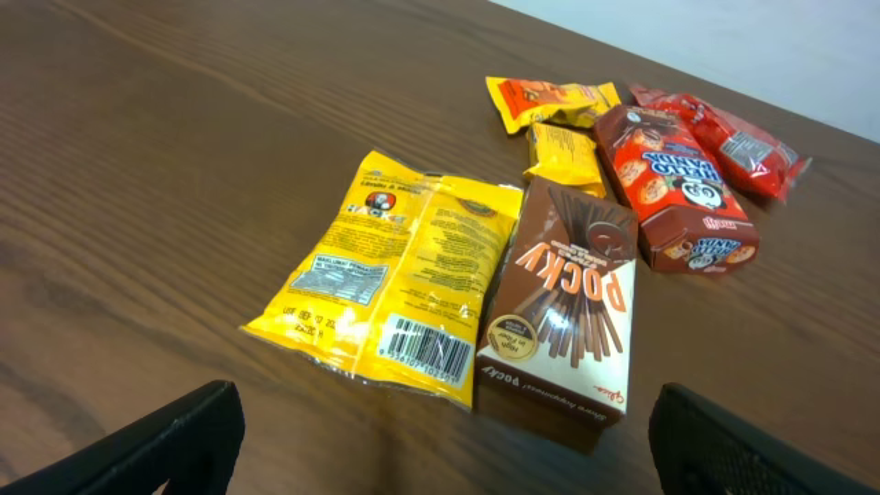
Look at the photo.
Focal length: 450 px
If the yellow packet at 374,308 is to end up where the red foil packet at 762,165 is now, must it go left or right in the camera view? Right
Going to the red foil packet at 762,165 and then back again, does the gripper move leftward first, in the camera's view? No
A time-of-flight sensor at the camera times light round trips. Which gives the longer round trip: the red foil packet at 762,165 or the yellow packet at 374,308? The red foil packet
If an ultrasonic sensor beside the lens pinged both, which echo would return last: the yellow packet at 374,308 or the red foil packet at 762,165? The red foil packet
